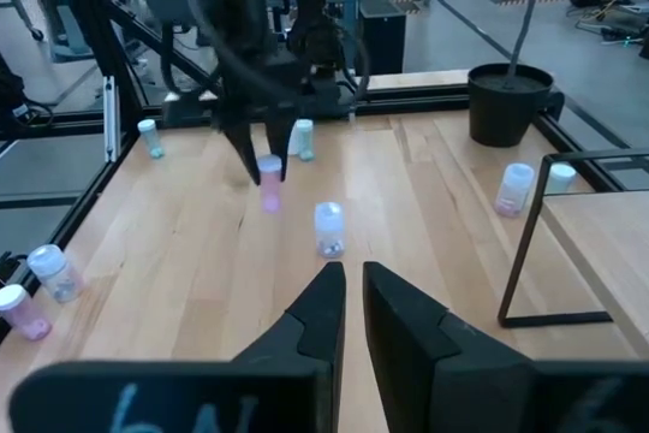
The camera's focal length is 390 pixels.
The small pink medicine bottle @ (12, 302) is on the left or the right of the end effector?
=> Left.
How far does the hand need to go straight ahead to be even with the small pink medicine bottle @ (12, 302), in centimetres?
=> Around 21.6 centimetres.
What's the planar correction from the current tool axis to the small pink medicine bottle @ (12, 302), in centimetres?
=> 30.1 centimetres to the left / 15.3 centimetres down.
